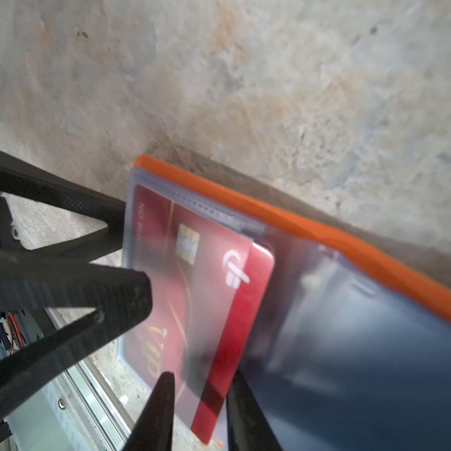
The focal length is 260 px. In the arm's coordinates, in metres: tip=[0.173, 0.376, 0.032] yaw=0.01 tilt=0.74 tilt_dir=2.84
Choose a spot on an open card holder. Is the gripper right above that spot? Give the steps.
Open card holder: at (399, 270)
Where the gripper would land: (193, 387)
Error right in the image ≈ 0.051 m
Error up in the image ≈ 0.051 m
Image right, in the arm's axes = (cos(yaw), sin(yaw)) = (cos(0.01), sin(0.01)) = (1.000, 0.010)
Image up, in the arm's axes = (-sin(yaw), cos(yaw)) = (-0.010, 1.000)
Move = error right · image right + error up · image up = 0.051 · (1.000, 0.010) + 0.051 · (-0.010, 1.000) = (0.050, 0.052) m
New position = tip + move = (0.173, 0.376) + (0.050, 0.052) = (0.223, 0.428) m
Length of the move = √(0.050² + 0.052²) = 0.072 m
Lined up (within 0.02 m)? 0.072 ≥ 0.02, so no
